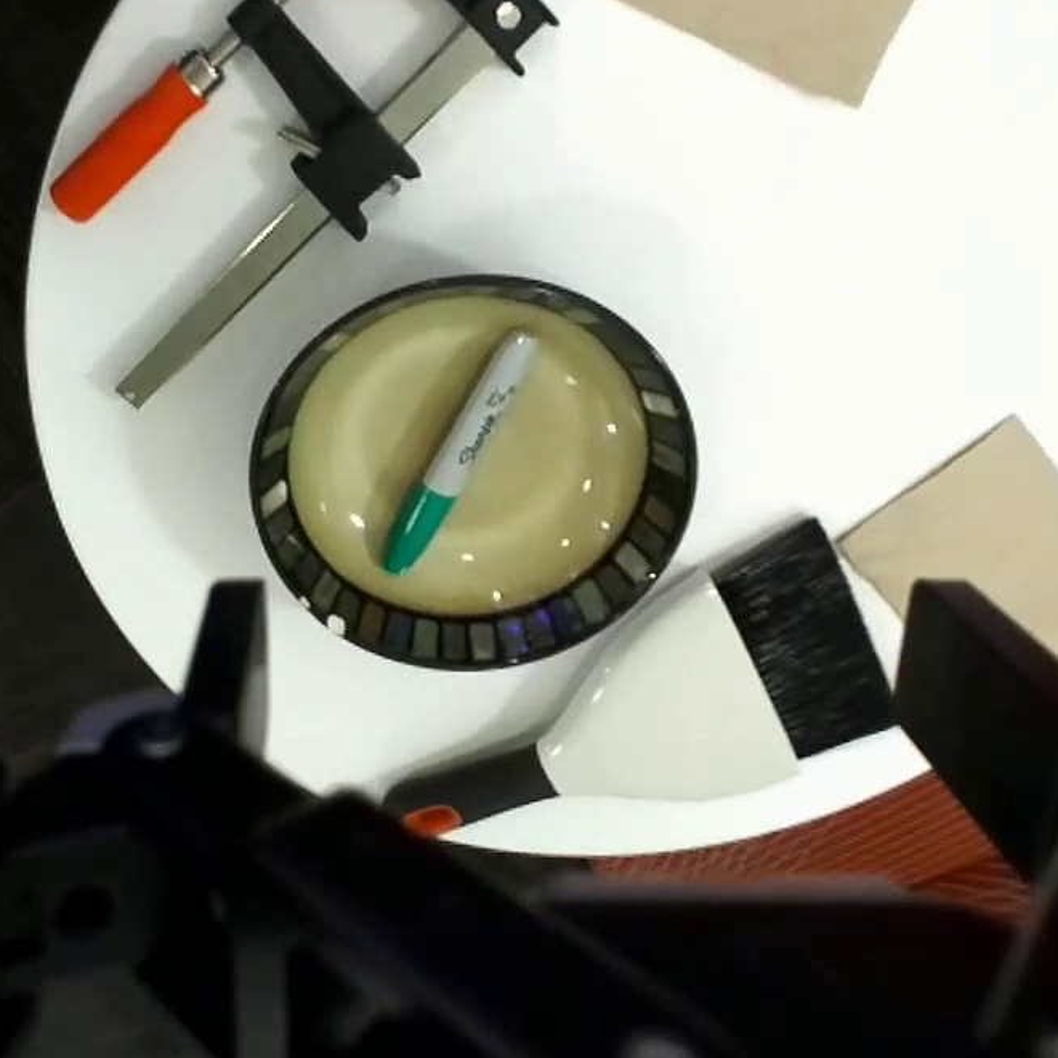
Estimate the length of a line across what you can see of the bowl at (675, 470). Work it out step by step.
Actual size ≈ 19.9 cm
Edge pixels: (251, 499), (695, 447)
Size in pixels = √((695 − 251)² + (499 − 447)²) = 447 px
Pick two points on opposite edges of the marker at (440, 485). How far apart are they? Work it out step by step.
Actual size ≈ 12.8 cm
Edge pixels: (388, 573), (529, 336)
Size in pixels = √((529 − 388)² + (573 − 336)²) = 276 px
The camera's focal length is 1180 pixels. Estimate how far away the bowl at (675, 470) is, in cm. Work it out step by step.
Depth = focal length × actual size / size in pixels = 1180 × 19.9 / 447 = 52.5 cm
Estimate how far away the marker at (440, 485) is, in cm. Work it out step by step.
Depth = focal length × actual size / size in pixels = 1180 × 12.8 / 276 = 54.7 cm
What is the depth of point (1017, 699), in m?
0.13
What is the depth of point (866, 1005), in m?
0.08
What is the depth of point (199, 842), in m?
0.10
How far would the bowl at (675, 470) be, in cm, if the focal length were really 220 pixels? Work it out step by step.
Depth = focal length × actual size / size in pixels = 220 × 19.9 / 447 = 9.8 cm
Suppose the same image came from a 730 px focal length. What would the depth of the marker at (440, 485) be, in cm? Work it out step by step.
Depth = focal length × actual size / size in pixels = 730 × 12.8 / 276 = 33.9 cm
